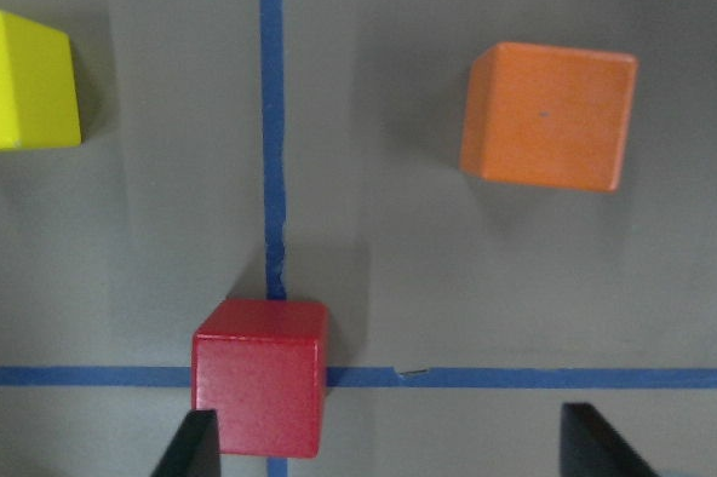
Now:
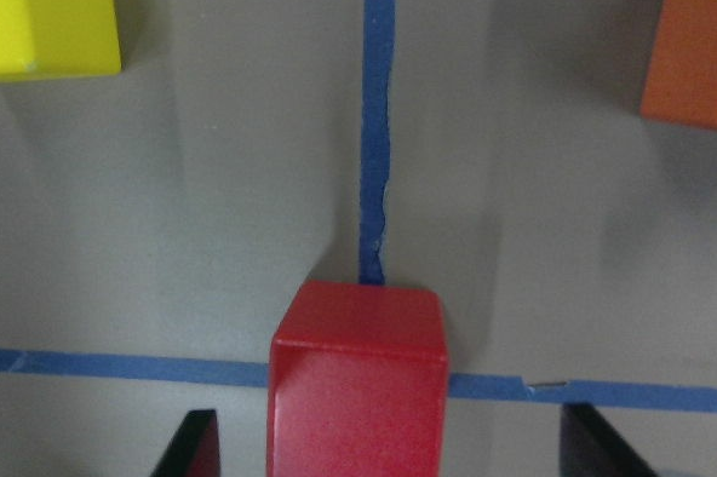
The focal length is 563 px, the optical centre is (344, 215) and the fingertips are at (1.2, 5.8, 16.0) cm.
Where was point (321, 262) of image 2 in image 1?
[237, 284]
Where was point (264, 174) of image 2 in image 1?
[191, 218]
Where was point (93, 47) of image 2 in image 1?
[60, 127]
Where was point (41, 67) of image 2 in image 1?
[23, 143]
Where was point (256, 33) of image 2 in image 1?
[183, 114]
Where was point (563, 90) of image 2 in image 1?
[405, 153]
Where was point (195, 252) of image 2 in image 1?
[138, 280]
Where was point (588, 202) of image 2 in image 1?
[429, 233]
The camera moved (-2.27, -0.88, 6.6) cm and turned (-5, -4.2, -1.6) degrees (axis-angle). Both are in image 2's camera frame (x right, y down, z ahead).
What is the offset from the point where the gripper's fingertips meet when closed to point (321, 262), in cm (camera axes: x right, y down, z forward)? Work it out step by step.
Same point in image 1: (237, 284)
Lens distortion: small
Without the rotation = (237, 284) rotated by (5, 4.2, 1.6) degrees = (279, 232)
Shift in x = 279 − 321 = -42 px
Pixels from centre = 279 − 344 = -65 px
Depth = (focal length × move right − pixels from centre × move ahead) / shift = (563 × (-2.27) − (-65) × 6.6) / (-42) = (-1278.01 − (-429)) / (-42) = -849.01 / (-42) = 20.2 cm
Right of the camera = (x − centre x) × depth / focal length = (321 − 344) × 20.2 / 563 = -0.8 cm
Down from the camera = (y − centre y) × depth / focal length = (262 − 215) × 20.2 / 563 = 1.7 cm
From the fingertips = (right, down, depth) − fingertips = (-0.8, 1.7, 20.2) − (1.2, 5.8, 16.0) = (-2.0, -4.1, 4.2) cm
Between the fingers? no
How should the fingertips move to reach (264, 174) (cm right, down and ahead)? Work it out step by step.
Same point in image 1: (191, 218)
Lens distortion: small
Without the rotation = (191, 218) rotated by (5, 4.2, 1.6) degrees = (235, 165)
Shift in x = 235 − 264 = -29 px
Pixels from centre = 235 − 344 = -109 px
Depth = (focal length × move right − pixels from centre × move ahead) / shift = (563 × (-2.27) − (-109) × 6.6) / (-29) = (-1278.01 − (-719.4)) / (-29) = -558.61 / (-29) = 19.3 cm
Right of the camera = (x − centre x) × depth / focal length = (264 − 344) × 19.3 / 563 = -2.7 cm
Down from the camera = (y − centre y) × depth / focal length = (174 − 215) × 19.3 / 563 = -1.4 cm
From the fingertips = (right, down, depth) − fingertips = (-2.7, -1.4, 19.3) − (1.2, 5.8, 16.0) = (-3.9, -7.2, 3.3) cm
Between the fingers? no
